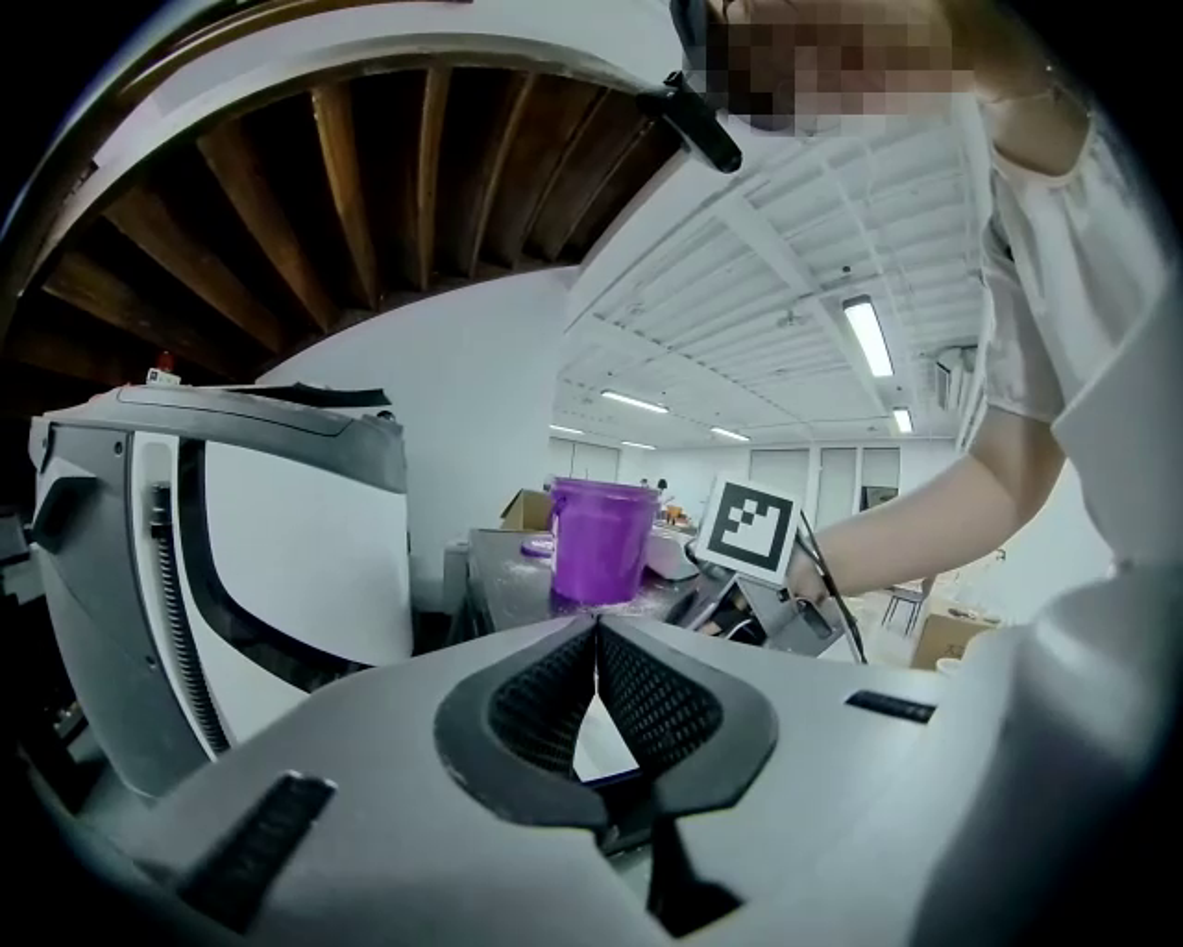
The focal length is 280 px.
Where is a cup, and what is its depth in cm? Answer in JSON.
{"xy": [601, 537], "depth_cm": 36.0}
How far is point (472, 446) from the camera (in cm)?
164.5
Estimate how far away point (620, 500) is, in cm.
35.6
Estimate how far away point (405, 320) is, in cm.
125.6
